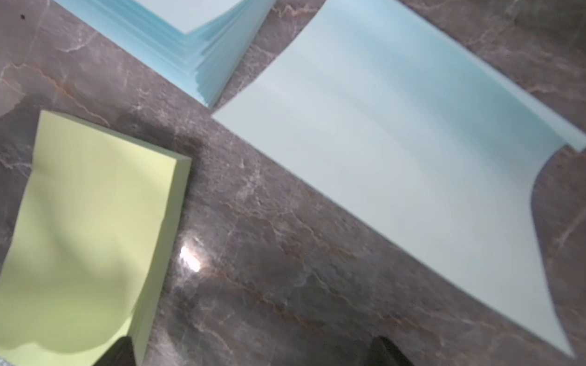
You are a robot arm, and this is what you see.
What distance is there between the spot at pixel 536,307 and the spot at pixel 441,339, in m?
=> About 0.027 meters.
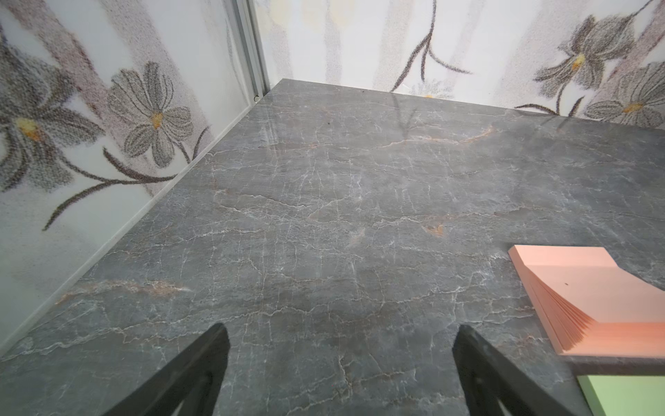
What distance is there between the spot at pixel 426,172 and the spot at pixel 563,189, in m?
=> About 0.142 meters.
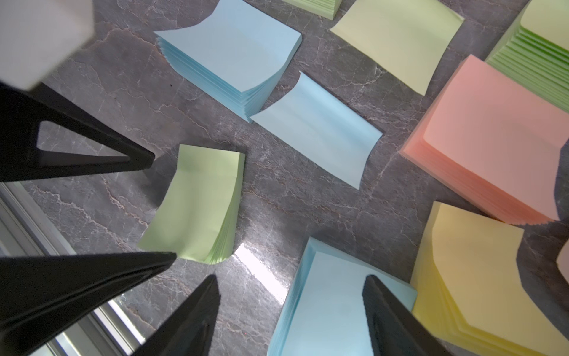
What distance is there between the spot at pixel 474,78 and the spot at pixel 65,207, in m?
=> About 0.354 meters.
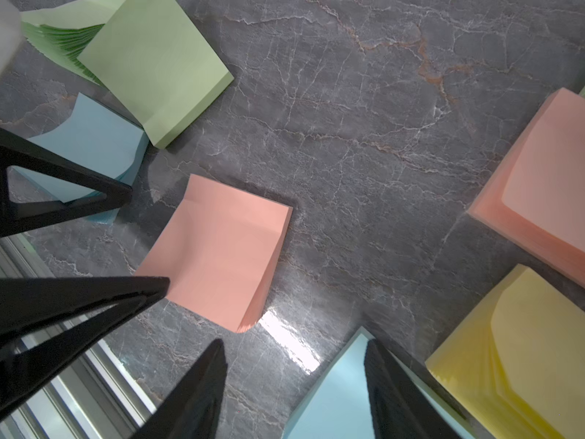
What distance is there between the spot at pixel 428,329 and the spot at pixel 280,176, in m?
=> About 0.131 meters.
